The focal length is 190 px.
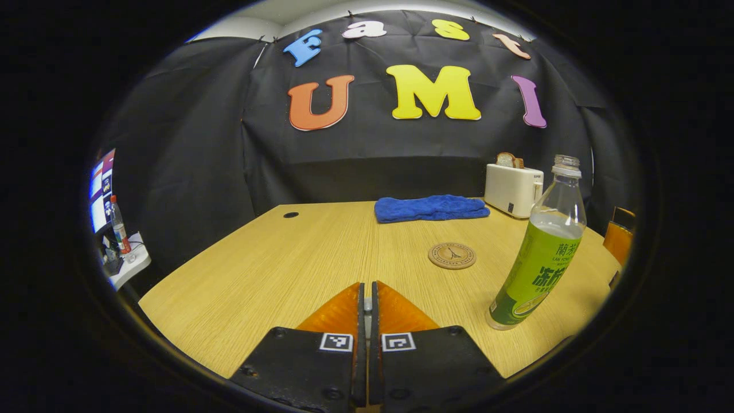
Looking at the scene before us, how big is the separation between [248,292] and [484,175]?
75.6cm

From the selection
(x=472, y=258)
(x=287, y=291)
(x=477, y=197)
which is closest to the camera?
(x=287, y=291)

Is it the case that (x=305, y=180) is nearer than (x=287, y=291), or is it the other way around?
(x=287, y=291)

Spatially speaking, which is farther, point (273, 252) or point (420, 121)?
point (420, 121)

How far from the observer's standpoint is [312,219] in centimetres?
52.1

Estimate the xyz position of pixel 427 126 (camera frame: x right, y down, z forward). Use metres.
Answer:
(0.211, -0.326, 0.549)

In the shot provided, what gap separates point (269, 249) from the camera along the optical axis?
0.34 metres

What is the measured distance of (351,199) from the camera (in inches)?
26.94

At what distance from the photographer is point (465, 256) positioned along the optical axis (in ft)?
0.88

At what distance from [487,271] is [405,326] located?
0.22m

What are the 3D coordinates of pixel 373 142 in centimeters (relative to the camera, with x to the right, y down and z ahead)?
(2.1, -26.6, 60.4)

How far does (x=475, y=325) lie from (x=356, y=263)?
0.21m

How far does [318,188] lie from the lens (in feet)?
2.27

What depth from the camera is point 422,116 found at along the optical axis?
21.32 inches

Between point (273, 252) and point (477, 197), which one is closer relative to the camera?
point (273, 252)

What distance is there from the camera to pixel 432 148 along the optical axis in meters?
0.57

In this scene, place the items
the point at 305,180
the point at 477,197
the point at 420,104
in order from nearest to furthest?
the point at 420,104 < the point at 477,197 < the point at 305,180

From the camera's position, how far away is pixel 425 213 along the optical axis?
464 millimetres

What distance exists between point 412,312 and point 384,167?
1.890ft

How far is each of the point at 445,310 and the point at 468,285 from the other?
0.06m

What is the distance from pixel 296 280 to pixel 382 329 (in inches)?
8.04

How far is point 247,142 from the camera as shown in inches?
26.73

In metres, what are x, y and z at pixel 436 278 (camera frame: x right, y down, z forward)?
(0.099, 0.114, 0.229)
